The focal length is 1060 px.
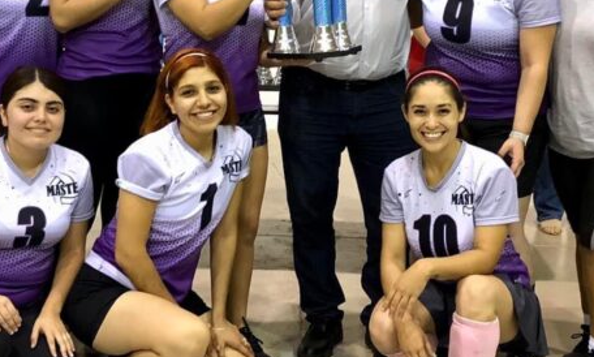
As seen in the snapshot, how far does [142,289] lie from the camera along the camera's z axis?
9.42 ft

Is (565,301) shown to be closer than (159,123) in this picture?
No

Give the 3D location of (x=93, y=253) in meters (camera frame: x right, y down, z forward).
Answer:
(-0.57, 0.21, 2.97)

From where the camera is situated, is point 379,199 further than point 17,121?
Yes

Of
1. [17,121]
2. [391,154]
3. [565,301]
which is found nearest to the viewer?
[17,121]

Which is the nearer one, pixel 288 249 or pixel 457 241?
pixel 457 241

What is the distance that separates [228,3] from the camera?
9.38 feet

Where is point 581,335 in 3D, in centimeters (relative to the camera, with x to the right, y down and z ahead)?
(93, 51, 351)

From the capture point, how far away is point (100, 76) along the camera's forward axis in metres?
3.06

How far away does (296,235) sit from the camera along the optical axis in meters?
3.40

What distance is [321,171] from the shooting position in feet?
10.9

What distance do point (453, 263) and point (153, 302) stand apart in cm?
81

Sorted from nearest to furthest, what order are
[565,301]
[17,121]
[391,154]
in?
[17,121] < [391,154] < [565,301]

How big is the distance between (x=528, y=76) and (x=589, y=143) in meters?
0.26

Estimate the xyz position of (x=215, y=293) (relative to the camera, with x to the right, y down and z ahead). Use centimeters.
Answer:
(-23, 32, 300)

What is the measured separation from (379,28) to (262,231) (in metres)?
1.91

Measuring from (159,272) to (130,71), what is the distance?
1.98 feet

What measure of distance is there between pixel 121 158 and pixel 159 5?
466mm

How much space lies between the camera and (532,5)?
9.75ft

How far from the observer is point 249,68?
10.2 ft

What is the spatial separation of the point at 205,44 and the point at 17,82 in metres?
0.59

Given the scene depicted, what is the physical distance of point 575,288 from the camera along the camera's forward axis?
416 centimetres

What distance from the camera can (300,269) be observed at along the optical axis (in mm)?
3432
